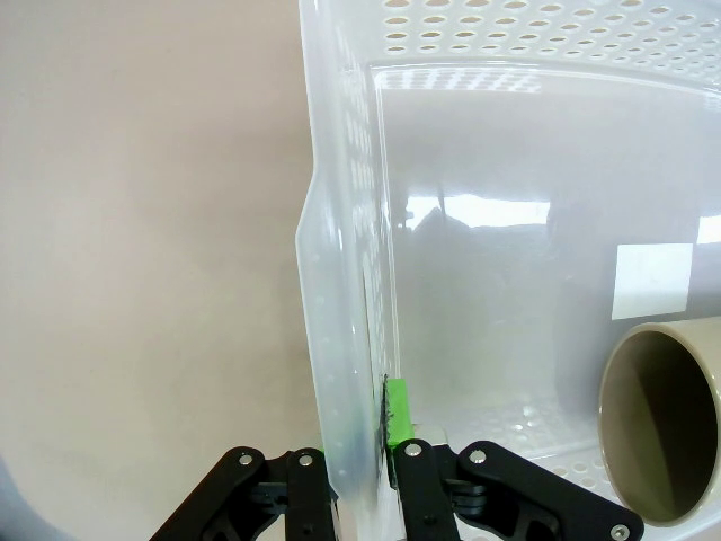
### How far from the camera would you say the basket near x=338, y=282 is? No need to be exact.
Roughly 9 centimetres

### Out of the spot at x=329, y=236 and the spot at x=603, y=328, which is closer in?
The spot at x=329, y=236

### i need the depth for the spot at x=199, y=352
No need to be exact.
Roughly 20 centimetres

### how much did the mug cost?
can't tell from a photo

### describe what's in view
A black gripper with green on a fingertip is at the left wall of a translucent plastic basket, with a beige mug lying on its side to the right.

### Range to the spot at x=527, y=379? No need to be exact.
Roughly 18 centimetres

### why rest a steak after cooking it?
so it holds onto its juices

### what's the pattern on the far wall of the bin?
rows of small oval holes

